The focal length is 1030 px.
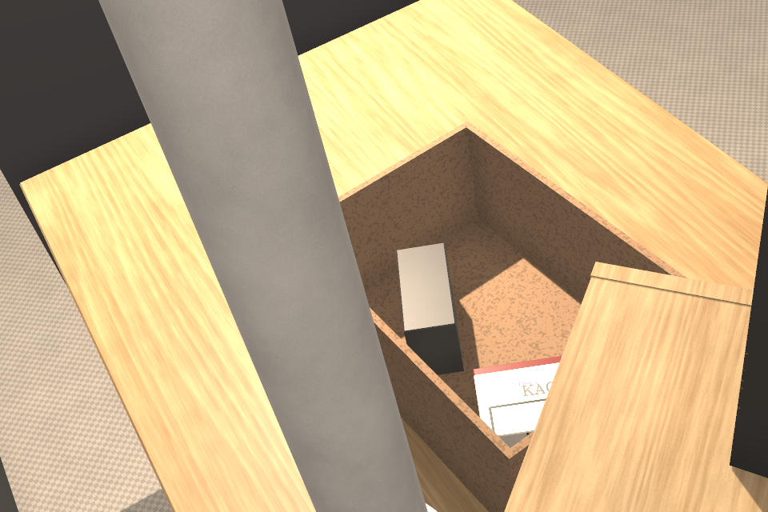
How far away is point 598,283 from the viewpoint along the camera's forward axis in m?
0.47

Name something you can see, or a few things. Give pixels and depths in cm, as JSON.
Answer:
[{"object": "box", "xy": [430, 307], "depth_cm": 85.6}]

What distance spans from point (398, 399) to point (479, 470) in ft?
0.37

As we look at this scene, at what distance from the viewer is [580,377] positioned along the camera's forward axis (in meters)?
0.43

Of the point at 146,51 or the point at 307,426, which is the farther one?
the point at 307,426

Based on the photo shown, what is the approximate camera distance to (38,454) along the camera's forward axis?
1903 millimetres

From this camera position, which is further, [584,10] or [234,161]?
[584,10]

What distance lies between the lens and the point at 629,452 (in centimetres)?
40.5

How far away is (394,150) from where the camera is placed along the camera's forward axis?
1110 millimetres

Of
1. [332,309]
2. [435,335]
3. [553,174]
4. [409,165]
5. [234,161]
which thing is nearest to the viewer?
[234,161]

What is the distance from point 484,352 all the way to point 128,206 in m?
0.45

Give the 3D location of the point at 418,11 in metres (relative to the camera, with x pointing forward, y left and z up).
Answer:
(1.291, -0.044, 0.307)

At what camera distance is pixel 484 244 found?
987 millimetres

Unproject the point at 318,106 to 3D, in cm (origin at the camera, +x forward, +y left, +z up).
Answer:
(118.8, 7.6, 17.2)

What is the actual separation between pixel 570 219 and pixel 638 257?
8.0 centimetres

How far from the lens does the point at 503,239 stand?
3.238 feet

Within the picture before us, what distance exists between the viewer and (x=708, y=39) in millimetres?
2436

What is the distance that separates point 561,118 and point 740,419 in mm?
763
